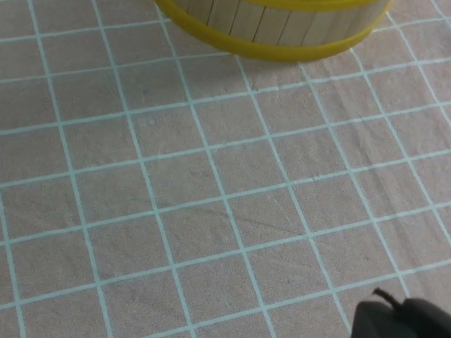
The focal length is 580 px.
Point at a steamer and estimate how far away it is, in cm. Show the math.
Position in the image: (265, 20)
Edge pixels: (161, 10), (388, 10)
Size in pixels = 388 - 161 = 227 px
Actual size: about 17.8 cm
Depth = focal length * actual size / size in pixels = 580 * 17.8 / 227 = 45.5 cm
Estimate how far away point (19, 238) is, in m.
0.362
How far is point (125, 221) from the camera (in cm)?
37.8
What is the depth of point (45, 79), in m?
0.420
